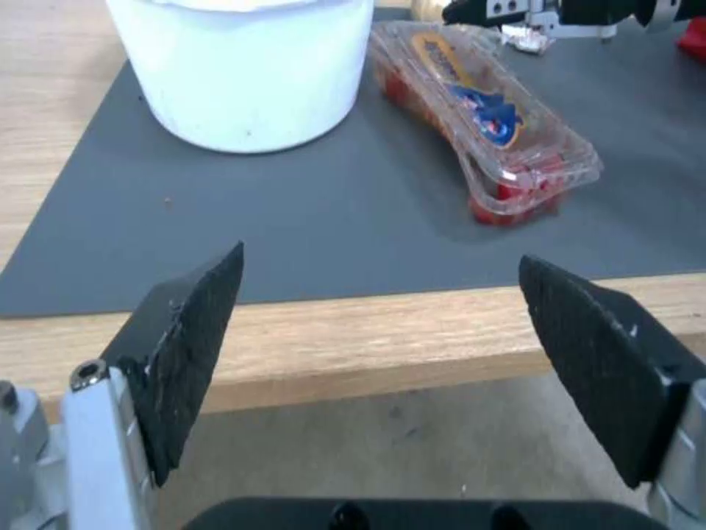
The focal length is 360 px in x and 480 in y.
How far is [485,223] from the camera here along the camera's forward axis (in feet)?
0.804

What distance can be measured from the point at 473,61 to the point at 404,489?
751 millimetres

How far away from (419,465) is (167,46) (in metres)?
0.846

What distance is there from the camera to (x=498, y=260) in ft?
0.745

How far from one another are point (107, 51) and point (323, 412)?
0.756m

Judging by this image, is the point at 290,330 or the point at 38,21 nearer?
the point at 290,330

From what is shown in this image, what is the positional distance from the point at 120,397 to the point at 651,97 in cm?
49.8

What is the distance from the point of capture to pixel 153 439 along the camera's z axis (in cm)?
7.7

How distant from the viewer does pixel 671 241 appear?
248 millimetres

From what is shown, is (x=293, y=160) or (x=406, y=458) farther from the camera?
(x=406, y=458)

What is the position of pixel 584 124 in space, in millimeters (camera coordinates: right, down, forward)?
(218, -102, 332)

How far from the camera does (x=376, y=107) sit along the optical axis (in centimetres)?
31.8

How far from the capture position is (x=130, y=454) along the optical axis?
2.64 inches

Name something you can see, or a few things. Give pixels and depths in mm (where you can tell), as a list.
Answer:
- bowl (250, 73): 226 mm
- small crumpled tissue (531, 42)

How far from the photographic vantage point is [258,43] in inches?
8.47

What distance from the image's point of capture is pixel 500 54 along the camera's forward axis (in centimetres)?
40.8

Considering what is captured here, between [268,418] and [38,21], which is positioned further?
[268,418]

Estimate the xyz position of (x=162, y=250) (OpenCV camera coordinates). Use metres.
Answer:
(-0.111, -0.008, 0.210)
